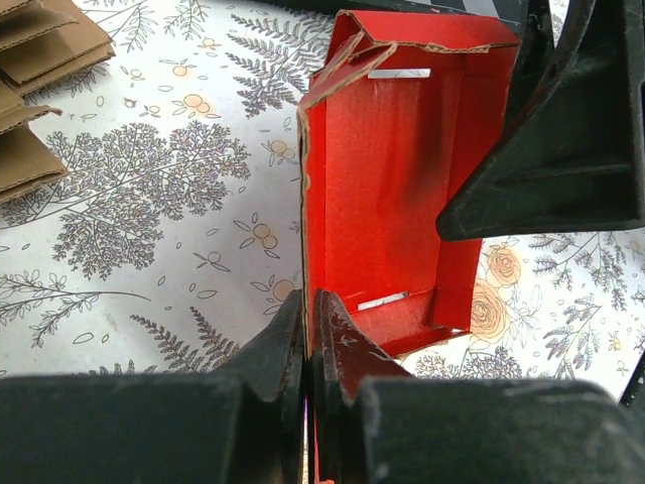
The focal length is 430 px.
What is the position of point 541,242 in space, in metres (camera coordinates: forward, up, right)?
(0.316, 0.000, 0.161)

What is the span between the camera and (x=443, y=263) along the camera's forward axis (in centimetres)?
24.4

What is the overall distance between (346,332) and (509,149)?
11.7cm

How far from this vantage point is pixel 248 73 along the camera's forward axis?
0.958 feet

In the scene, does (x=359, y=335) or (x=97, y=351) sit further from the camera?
(x=97, y=351)

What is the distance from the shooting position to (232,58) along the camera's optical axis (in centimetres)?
29.3

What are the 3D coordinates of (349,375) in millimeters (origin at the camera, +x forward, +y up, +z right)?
(76, -23, 5)

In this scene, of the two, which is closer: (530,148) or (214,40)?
(530,148)

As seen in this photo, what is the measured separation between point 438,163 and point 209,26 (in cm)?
19.1

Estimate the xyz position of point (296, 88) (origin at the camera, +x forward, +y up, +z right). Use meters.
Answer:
(0.301, 0.106, -0.018)

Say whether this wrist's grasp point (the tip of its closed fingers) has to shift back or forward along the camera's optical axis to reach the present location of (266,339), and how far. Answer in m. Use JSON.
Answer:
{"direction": "back", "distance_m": 0.051}

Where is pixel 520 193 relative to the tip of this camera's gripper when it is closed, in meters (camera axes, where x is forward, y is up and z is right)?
(0.033, 0.041, 0.085)

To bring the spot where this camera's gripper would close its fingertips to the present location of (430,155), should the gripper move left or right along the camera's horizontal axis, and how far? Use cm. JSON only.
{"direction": "right", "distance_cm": 5.7}

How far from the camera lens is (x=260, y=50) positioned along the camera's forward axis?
30.3 centimetres

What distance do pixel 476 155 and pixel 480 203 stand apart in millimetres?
41

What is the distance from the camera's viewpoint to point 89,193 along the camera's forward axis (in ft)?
0.74

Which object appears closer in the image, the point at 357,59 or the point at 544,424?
the point at 544,424

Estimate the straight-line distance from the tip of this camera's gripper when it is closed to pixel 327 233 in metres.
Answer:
0.07

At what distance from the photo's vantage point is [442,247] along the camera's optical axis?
0.795ft

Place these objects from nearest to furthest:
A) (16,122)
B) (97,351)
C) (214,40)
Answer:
(16,122)
(97,351)
(214,40)

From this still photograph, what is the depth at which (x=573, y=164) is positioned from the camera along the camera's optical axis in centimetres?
17.0

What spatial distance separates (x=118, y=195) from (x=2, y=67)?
8.2 cm

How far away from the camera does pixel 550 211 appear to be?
181 mm

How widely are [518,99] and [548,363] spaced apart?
0.561 ft

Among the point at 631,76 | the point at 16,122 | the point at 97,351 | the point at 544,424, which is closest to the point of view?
the point at 544,424

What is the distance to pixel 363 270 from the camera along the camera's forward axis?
0.752 feet

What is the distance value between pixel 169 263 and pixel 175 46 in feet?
0.49
